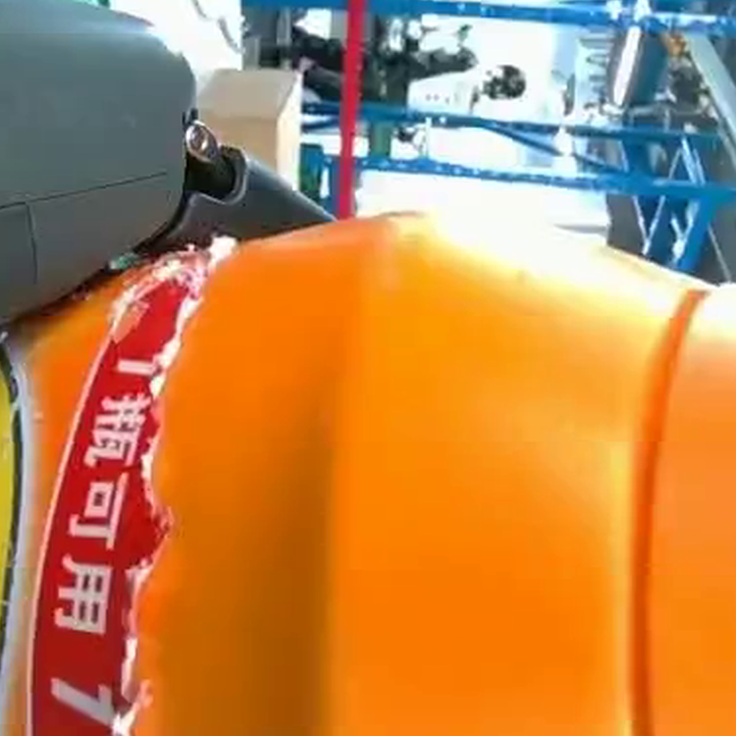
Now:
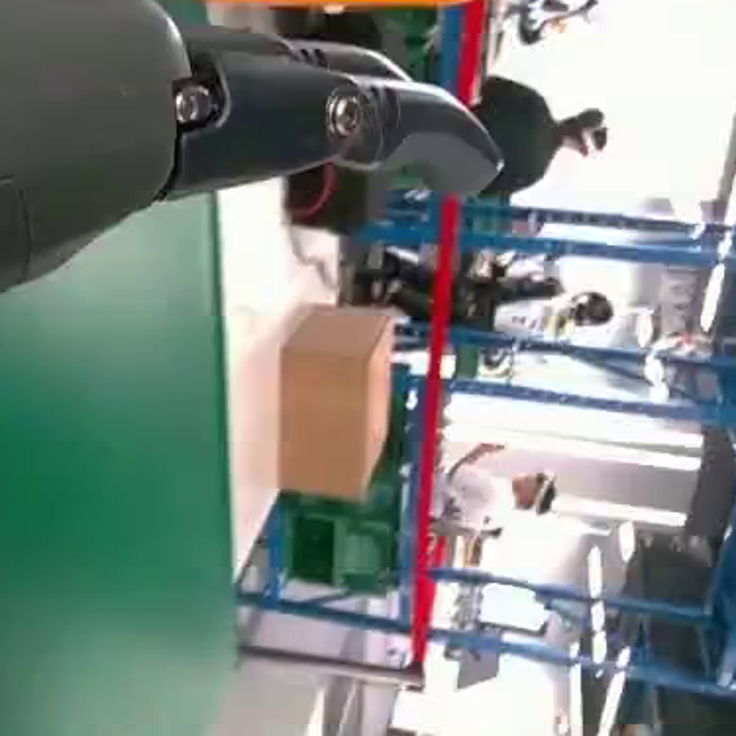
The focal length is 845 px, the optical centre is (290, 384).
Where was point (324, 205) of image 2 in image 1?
out of view
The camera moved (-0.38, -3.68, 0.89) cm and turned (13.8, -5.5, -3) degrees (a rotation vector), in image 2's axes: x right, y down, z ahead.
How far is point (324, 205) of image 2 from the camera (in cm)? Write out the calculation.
Same point in image 1: out of view, so can't triangulate
Depth by eye ~ 98.8 cm
